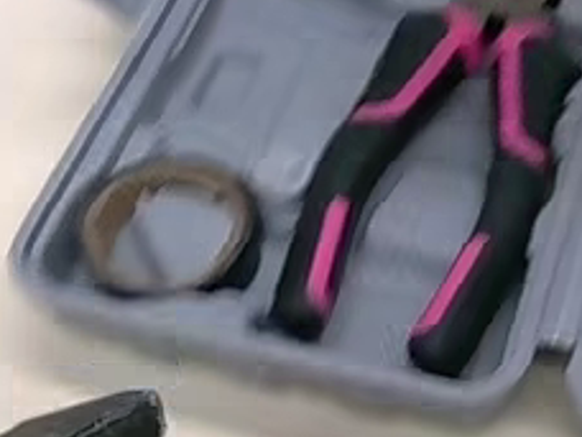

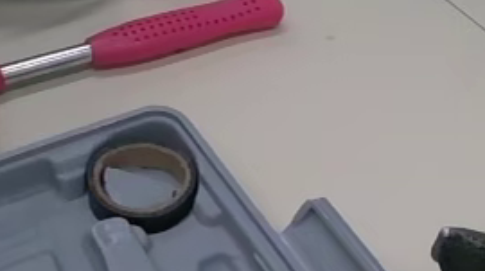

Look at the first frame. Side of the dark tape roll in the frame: left.
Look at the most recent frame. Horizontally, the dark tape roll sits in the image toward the left.
